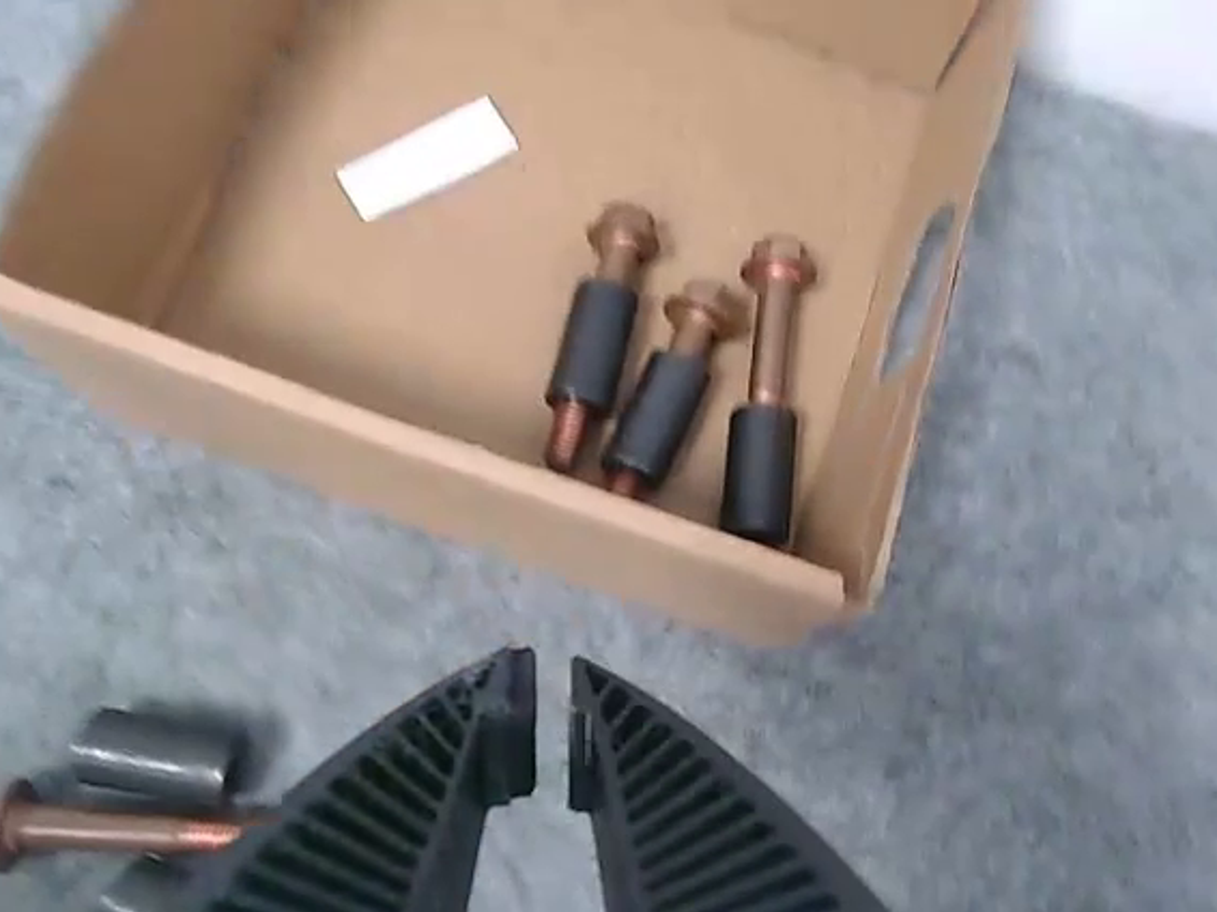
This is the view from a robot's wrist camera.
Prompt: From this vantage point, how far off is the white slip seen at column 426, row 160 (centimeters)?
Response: 27.9 cm

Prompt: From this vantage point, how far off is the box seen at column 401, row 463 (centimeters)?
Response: 19.8 cm

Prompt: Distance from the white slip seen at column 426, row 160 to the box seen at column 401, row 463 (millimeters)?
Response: 122 mm

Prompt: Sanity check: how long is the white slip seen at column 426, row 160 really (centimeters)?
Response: 5.1 cm

